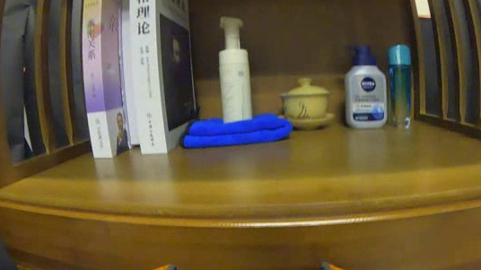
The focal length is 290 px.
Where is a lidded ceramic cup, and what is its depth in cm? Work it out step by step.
Position in the image: (306, 104)
Opposite edges: (282, 107), (330, 100)
Apparent span = √((330 - 282)² + (107 - 100)²) = 49 px
Actual span ≈ 6.8 cm
Distance from the camera = focal length × actual span / apparent span = 290 × 6.8 / 49 = 40.2 cm
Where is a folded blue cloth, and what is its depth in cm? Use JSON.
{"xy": [238, 132], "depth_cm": 34.7}
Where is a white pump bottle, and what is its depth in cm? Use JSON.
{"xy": [234, 75], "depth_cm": 38.3}
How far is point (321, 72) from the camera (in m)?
0.468
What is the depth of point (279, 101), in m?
0.485
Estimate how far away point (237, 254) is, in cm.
16.7
